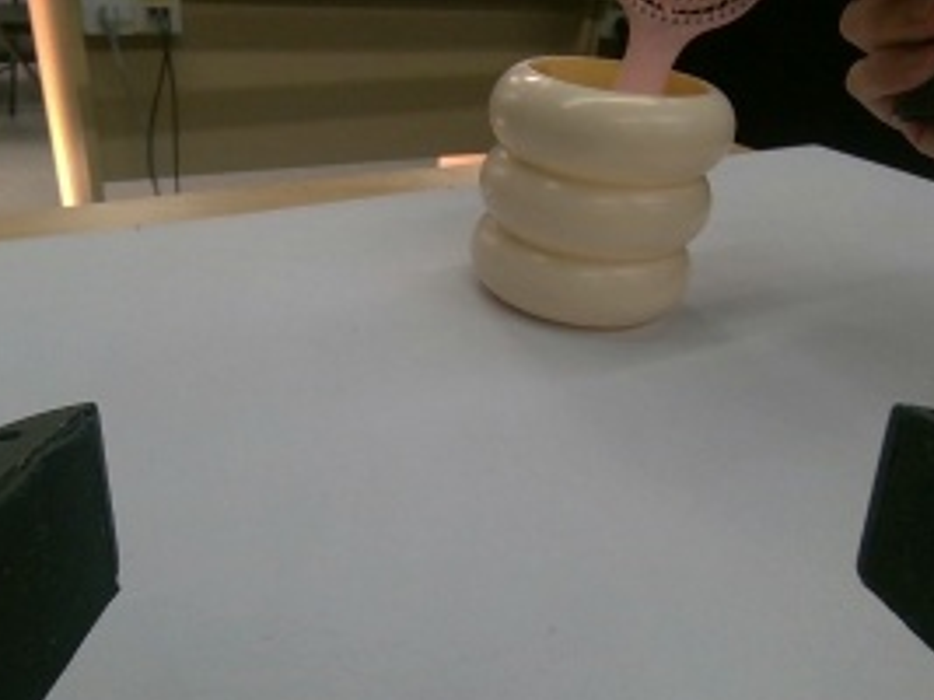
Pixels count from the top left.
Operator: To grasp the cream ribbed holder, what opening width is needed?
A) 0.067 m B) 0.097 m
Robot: B)
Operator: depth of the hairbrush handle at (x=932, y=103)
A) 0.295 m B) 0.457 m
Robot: A)
